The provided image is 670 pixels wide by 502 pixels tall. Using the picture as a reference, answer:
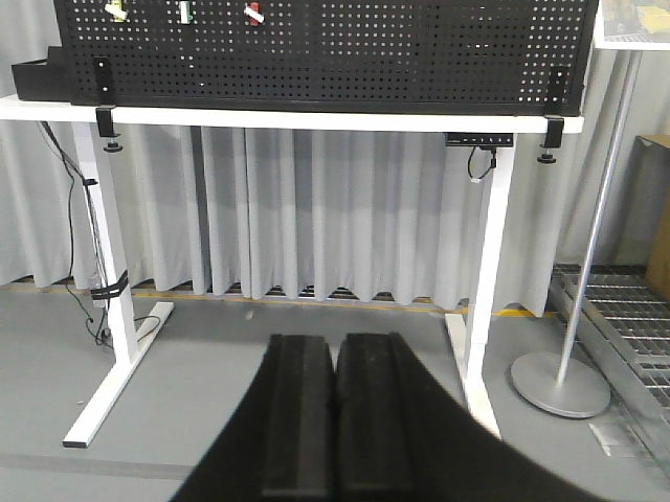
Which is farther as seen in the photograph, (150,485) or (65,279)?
(65,279)

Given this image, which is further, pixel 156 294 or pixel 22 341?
pixel 156 294

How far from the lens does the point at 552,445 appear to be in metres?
1.368

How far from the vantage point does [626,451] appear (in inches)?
53.20

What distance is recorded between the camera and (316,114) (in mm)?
1019

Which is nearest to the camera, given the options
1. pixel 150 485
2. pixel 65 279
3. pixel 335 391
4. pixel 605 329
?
pixel 335 391

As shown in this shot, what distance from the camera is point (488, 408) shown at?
1.456 m

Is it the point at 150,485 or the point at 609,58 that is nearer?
the point at 150,485

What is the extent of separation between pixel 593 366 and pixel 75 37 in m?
1.658

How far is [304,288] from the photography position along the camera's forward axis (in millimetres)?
2013

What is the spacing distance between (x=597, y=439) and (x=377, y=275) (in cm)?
88.0

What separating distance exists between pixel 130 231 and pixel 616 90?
176.9 centimetres

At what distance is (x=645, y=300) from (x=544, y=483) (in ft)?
6.705

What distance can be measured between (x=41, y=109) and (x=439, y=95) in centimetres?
78.3

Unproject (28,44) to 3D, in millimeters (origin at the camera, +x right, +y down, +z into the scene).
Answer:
(-987, -618, 1691)

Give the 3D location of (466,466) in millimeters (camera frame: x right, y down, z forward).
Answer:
(18, 31, 69)

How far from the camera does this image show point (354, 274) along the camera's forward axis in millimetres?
1956

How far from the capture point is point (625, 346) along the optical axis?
4.911ft

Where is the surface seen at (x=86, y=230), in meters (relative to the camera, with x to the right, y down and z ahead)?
(-0.921, -0.015, 1.943)

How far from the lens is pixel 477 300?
56.87 inches

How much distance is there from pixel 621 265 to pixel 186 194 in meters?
1.685

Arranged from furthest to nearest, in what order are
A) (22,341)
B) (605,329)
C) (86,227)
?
(86,227) > (22,341) > (605,329)

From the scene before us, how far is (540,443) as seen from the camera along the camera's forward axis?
137.1 cm
